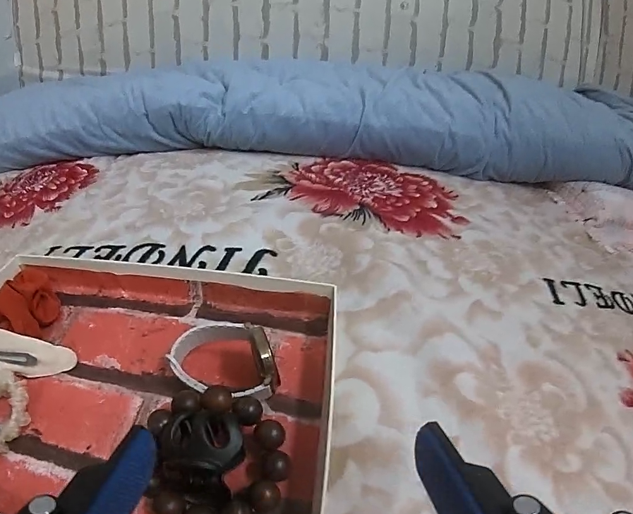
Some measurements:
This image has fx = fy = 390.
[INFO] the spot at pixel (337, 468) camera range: 212 mm.
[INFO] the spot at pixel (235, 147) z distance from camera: 676 mm.
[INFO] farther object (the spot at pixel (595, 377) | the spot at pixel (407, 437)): The spot at pixel (595, 377).
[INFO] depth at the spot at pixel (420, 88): 696 mm.
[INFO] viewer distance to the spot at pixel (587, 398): 263 mm.
